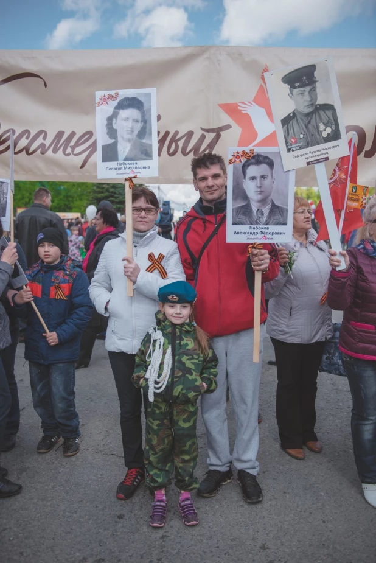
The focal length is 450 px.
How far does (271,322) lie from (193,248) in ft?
3.75

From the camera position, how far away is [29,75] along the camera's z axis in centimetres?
362

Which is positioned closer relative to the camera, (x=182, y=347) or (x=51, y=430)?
(x=182, y=347)

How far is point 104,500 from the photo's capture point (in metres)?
3.19

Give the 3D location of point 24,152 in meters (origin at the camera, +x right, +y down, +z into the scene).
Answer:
(-1.31, -1.04, 3.64)

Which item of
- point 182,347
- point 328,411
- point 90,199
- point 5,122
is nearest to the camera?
point 182,347

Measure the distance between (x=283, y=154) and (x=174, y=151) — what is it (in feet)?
3.64

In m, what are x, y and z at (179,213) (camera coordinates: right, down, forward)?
(-0.72, -5.49, 36.75)

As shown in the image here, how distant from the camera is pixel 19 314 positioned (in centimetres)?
375

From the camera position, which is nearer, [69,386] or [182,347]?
[182,347]

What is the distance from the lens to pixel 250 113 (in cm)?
354

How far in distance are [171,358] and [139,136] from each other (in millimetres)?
1455

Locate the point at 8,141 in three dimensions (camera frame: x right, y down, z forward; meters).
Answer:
(-1.44, -1.13, 3.65)

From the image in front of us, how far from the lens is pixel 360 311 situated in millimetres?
3154

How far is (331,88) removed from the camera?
2713 mm

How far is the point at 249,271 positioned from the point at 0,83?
8.19 ft

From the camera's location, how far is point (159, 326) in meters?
2.96

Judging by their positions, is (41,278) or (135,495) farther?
(41,278)

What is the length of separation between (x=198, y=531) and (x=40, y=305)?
213cm

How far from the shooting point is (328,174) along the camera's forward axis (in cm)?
363

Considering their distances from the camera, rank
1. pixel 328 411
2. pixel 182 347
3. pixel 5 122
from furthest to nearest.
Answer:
pixel 328 411 → pixel 5 122 → pixel 182 347

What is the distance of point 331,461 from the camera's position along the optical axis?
368cm

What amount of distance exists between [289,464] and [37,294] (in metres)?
2.50
